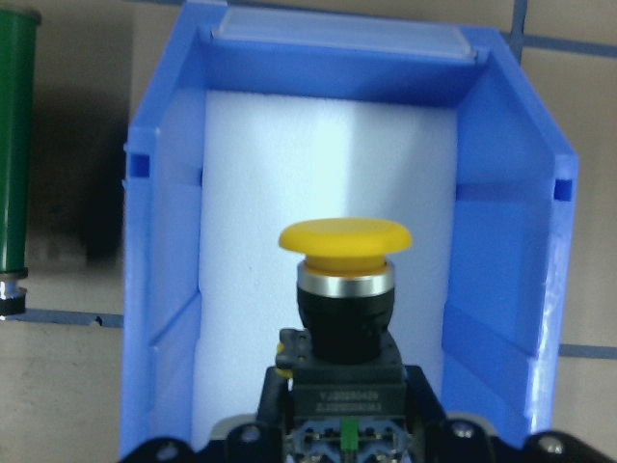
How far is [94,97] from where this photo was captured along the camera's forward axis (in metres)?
0.321

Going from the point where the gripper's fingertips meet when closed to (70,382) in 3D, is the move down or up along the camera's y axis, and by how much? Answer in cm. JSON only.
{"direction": "down", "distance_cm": 5.6}

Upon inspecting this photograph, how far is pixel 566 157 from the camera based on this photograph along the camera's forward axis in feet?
0.678

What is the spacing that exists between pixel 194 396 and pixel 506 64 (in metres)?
0.292

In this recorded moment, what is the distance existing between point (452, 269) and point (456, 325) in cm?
3.9

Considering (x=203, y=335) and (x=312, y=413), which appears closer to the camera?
(x=312, y=413)

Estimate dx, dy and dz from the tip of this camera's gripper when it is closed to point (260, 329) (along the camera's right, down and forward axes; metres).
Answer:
(-0.046, 0.010, 0.151)

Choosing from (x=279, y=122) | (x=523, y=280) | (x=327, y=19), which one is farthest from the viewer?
(x=279, y=122)

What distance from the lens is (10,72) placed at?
0.251m

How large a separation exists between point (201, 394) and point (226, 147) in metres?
0.171

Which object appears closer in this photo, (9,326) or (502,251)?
(502,251)

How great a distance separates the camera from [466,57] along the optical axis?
0.271m

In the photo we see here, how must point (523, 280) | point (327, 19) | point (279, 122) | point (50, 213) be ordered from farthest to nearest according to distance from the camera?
1. point (50, 213)
2. point (279, 122)
3. point (327, 19)
4. point (523, 280)

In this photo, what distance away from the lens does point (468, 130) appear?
29.7 cm

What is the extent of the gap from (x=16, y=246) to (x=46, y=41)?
154mm

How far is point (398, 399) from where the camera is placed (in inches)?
5.29

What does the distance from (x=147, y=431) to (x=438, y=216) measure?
221 mm

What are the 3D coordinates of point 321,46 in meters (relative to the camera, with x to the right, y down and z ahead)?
(0.006, -0.109, 0.264)

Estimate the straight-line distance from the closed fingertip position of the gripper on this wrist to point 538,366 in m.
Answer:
0.114

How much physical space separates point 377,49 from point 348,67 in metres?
0.020

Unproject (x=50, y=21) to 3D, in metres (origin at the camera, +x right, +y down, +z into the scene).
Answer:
(-0.184, -0.149, 0.316)

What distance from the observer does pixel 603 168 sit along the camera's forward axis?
0.350 m

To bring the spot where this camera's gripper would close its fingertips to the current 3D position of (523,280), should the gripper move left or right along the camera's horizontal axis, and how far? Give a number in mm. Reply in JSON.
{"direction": "right", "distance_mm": 97}

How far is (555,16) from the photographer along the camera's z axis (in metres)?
0.341

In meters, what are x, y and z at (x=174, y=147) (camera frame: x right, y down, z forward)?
(-0.068, -0.042, 0.224)

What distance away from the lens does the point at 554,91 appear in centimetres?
34.4
